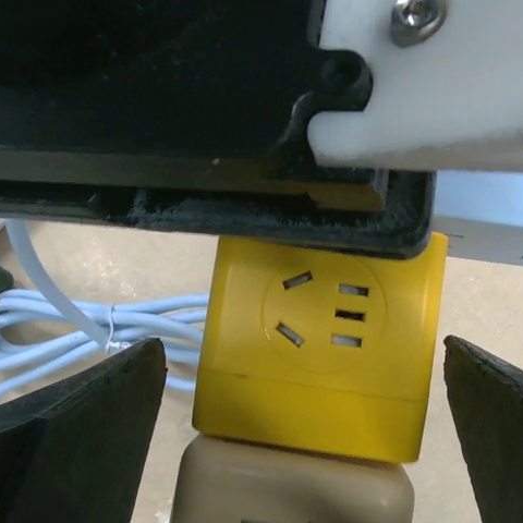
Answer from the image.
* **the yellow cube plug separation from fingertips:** 1.4 in
